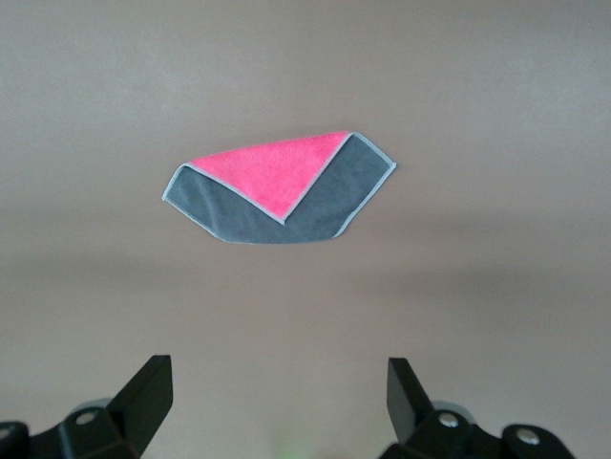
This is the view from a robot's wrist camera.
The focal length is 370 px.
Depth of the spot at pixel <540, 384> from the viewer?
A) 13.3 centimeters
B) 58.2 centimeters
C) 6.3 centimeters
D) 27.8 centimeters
B)
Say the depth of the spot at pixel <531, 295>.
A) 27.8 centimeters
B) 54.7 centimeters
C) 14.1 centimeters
B)
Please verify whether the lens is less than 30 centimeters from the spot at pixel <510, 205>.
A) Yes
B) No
B)
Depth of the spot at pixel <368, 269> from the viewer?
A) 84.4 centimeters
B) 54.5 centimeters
B)
